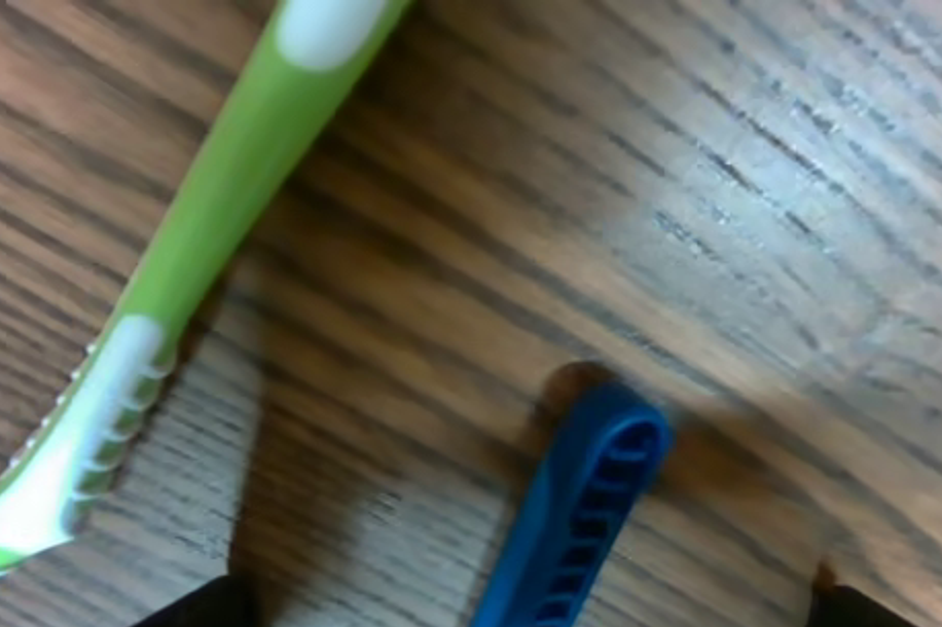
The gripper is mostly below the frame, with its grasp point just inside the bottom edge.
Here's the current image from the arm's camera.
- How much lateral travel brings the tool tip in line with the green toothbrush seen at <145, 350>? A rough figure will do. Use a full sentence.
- Laterally, the green toothbrush seen at <145, 350> lies away from the gripper tips by 4 centimetres to the left.
